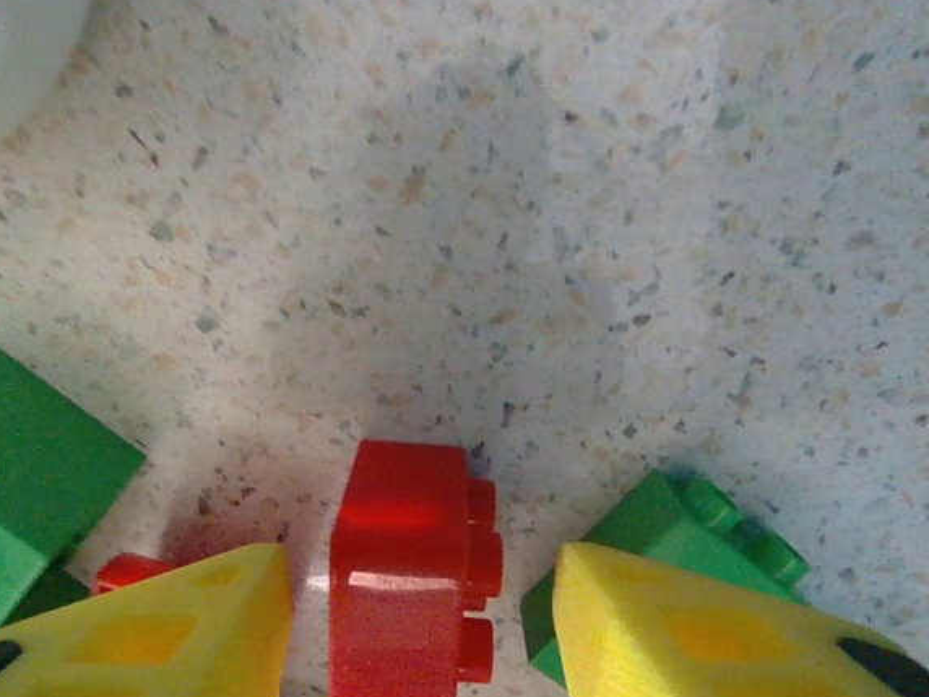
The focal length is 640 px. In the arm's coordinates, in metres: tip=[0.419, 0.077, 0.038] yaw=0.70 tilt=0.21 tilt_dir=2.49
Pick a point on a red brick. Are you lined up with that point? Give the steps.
Red brick: pixel (406, 567)
Spot straight below the gripper: (421, 574)
Offset right in the picture ≈ -0.002 m
Offset up in the picture ≈ 0.003 m
Picture right, in the arm's axes = (cos(yaw), sin(yaw)) = (cos(0.70), sin(0.70)) = (0.765, 0.644)
Picture up, in the arm's axes = (-sin(yaw), cos(yaw)) = (-0.644, 0.765)
Move = offset right · picture right + offset up · picture up = -0.002 · (0.765, 0.644) + 0.003 · (-0.644, 0.765) = (-0.003, 0.001) m
Target = tip + move = (0.419, 0.077) + (-0.003, 0.001) = (0.416, 0.078) m
Length of the move = √((-0.003)² + 0.001²) = 0.003 m
Lined up (within 0.02 m)? 0.003 < 0.02, so yes
